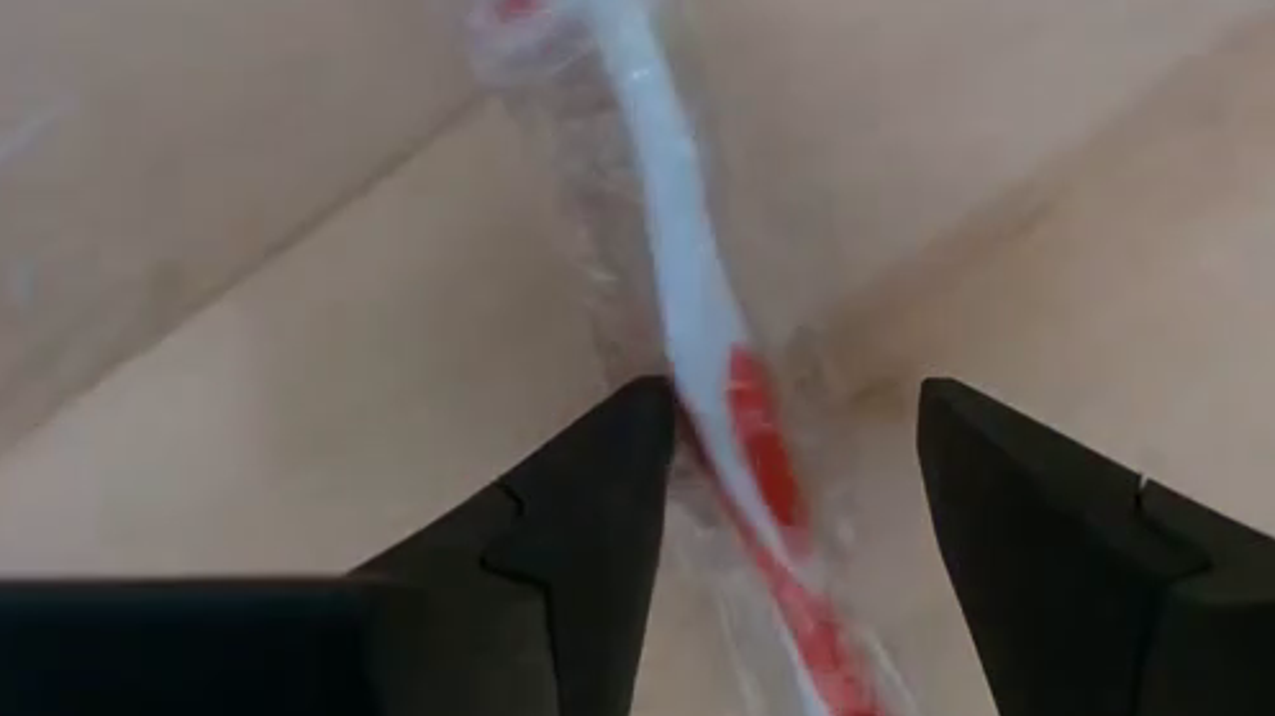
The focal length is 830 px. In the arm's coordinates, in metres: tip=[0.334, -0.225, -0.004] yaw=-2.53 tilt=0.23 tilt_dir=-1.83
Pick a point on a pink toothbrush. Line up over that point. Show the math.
Pink toothbrush: pixel (668, 245)
Spot straight below the gripper: (790, 410)
Error right in the picture ≈ -0.016 m
Error up in the picture ≈ 0.024 m
Picture right, in the arm's axes = (cos(yaw), sin(yaw)) = (cos(-2.53), sin(-2.53)) = (-0.819, -0.574)
Picture up, in the arm's axes = (-sin(yaw), cos(yaw)) = (0.574, -0.819)
Move = error right × picture right + error up × picture up = -0.016 × (-0.819, -0.574) + 0.024 × (0.574, -0.819) = (0.027, -0.010) m
Goal = tip + move = (0.334, -0.225) + (0.027, -0.010) = (0.361, -0.235) m
Distance to move = √(0.027² + (-0.010)²) = 0.029 m
Lined up before the move (within 0.02 m)? 0.029 ≥ 0.02, so no
